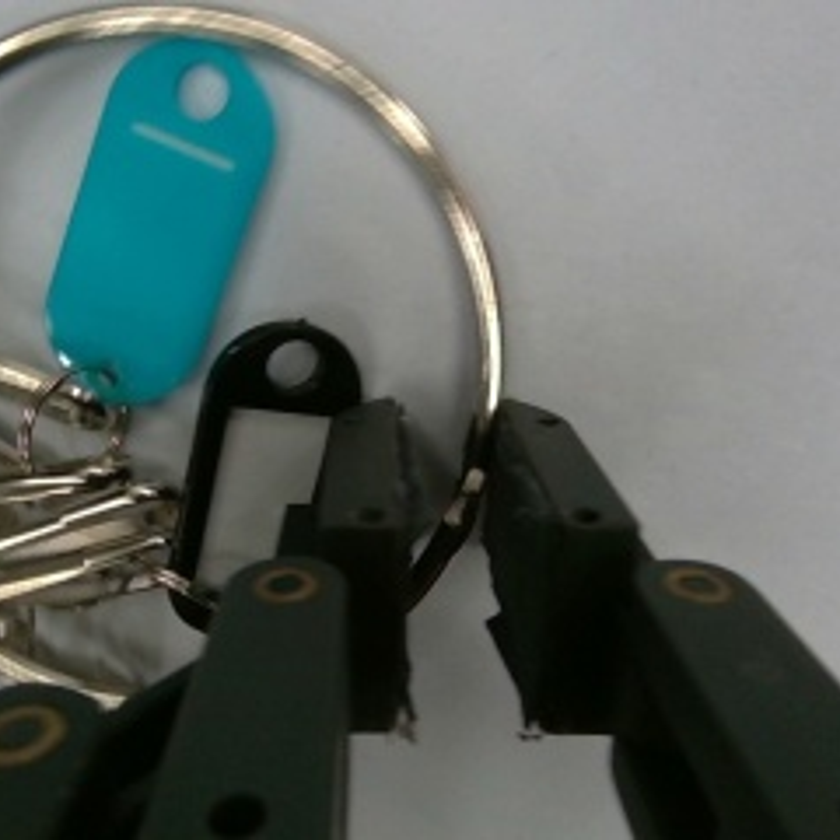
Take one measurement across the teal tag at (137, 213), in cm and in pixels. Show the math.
Physical size ≈ 2.1 cm
Edge pixels: (77, 193), (240, 248)
Size in the image = √((240 - 77)² + (248 - 193)²) = 172 px
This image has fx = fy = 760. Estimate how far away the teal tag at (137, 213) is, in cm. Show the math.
Depth = focal length · physical size / size in the image = 760 · 2.1 / 172 = 9.3 cm
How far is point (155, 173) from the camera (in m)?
0.09
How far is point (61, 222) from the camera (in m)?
0.10
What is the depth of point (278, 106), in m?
0.10
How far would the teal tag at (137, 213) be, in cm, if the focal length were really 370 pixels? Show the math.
Depth = focal length · physical size / size in the image = 370 · 2.1 / 172 = 4.5 cm
